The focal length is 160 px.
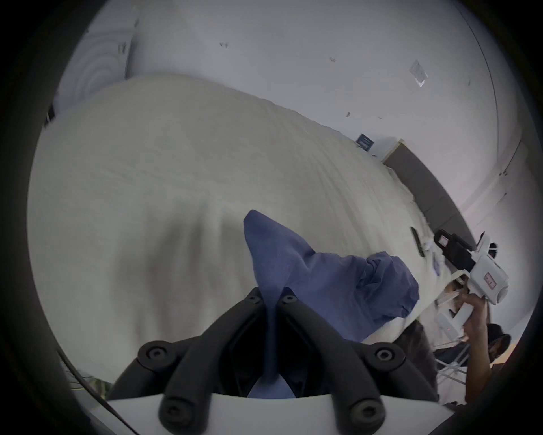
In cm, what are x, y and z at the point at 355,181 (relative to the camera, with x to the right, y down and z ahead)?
(31.2, -13.7, 53.4)

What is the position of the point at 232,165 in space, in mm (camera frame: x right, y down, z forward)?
(-73, -98, 283)

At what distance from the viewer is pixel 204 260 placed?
6.75 inches

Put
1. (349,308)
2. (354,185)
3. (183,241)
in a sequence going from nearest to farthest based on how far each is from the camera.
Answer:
(183,241) → (349,308) → (354,185)

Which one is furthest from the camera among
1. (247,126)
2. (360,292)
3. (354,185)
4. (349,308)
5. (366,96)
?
(366,96)

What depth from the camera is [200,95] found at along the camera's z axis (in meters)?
0.448

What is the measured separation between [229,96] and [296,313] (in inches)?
30.36

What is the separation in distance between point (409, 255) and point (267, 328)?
0.629 meters

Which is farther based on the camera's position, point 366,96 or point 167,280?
point 366,96

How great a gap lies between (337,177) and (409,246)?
1.366ft

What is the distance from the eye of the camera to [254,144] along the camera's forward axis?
0.360 meters

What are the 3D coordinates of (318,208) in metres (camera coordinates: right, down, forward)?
(0.098, -0.020, 0.323)

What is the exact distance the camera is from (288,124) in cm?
59.1

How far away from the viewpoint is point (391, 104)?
2.777 ft

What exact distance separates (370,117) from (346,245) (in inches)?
50.23

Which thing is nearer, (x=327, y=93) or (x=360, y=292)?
(x=360, y=292)

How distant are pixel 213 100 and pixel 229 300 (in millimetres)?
607

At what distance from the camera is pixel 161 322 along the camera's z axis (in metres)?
0.112

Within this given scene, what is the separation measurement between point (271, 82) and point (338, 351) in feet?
3.840

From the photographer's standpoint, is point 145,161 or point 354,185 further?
point 354,185

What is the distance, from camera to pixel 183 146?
25.5cm

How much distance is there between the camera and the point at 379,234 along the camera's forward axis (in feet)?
1.296

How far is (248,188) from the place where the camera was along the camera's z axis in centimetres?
26.8
